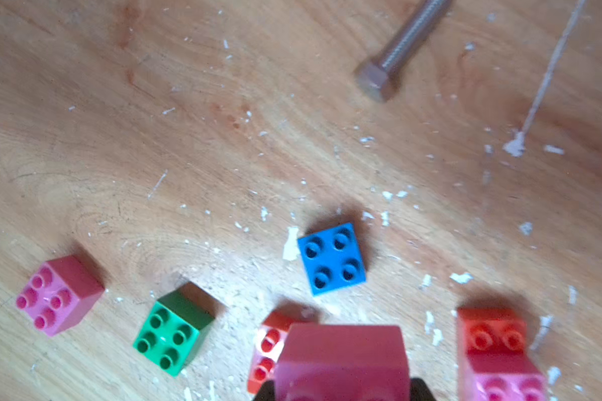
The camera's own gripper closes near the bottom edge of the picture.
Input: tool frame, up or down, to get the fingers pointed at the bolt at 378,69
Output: up
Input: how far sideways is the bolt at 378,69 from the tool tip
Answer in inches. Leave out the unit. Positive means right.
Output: 0.7
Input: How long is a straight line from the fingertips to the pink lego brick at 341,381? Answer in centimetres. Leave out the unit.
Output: 2.8
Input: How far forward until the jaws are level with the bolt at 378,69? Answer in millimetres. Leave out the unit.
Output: 127
